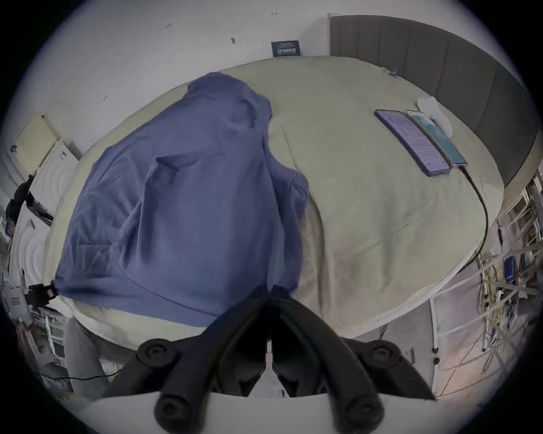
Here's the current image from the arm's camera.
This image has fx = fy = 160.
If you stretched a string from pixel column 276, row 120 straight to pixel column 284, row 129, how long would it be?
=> That's roughly 3.1 centimeters.
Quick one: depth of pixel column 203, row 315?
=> 12.1 centimeters, roughly.
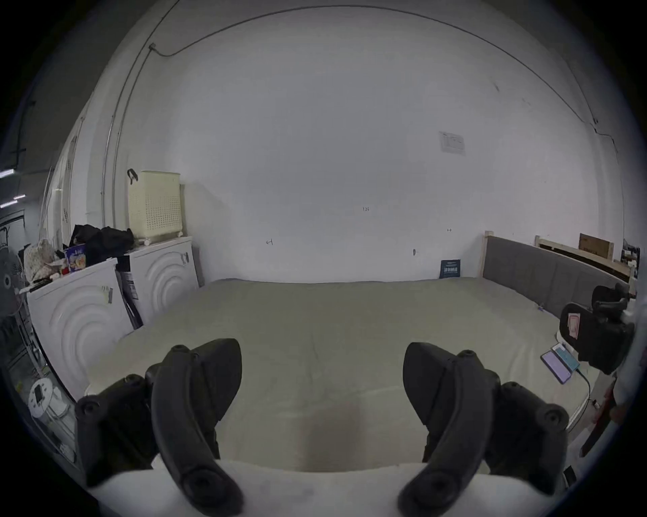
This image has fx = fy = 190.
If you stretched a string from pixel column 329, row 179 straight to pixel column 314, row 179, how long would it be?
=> That's roughly 9.4 centimeters.
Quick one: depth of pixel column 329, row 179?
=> 113.3 centimeters, roughly.
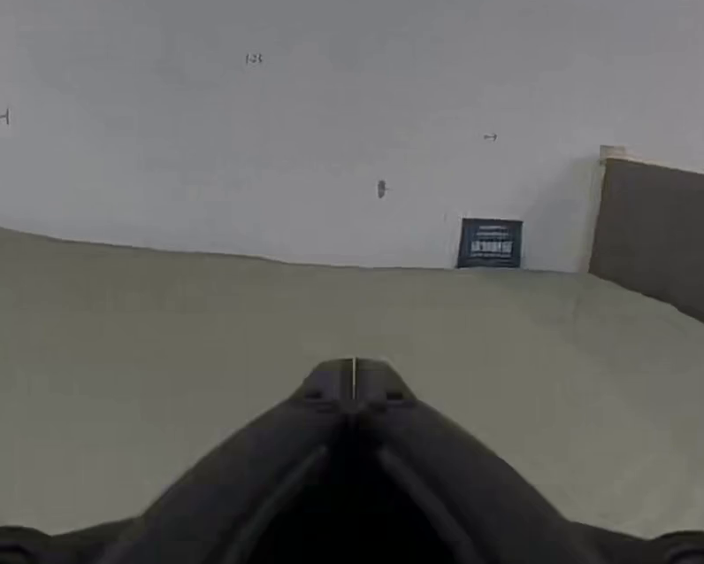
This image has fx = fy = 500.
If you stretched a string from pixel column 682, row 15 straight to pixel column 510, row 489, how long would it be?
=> That's roughly 166.1 centimeters.
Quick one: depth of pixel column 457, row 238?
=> 126.8 centimeters, roughly.
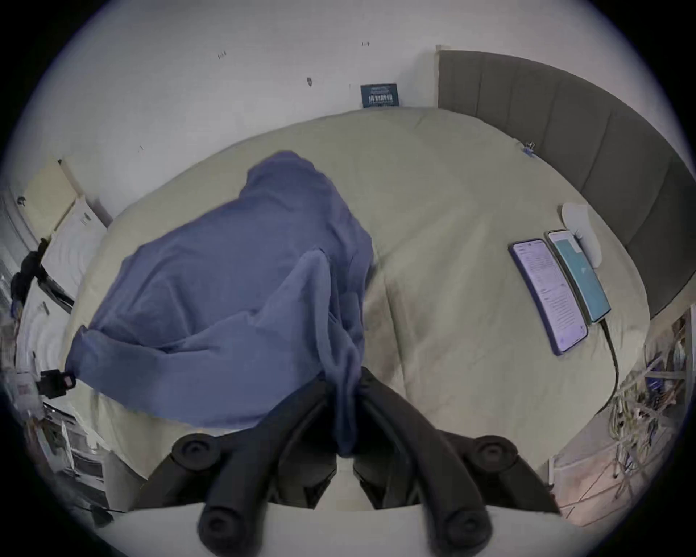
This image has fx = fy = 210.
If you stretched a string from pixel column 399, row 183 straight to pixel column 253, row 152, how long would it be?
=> That's roughly 53.8 centimeters.
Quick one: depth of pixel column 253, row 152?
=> 56.1 centimeters, roughly.
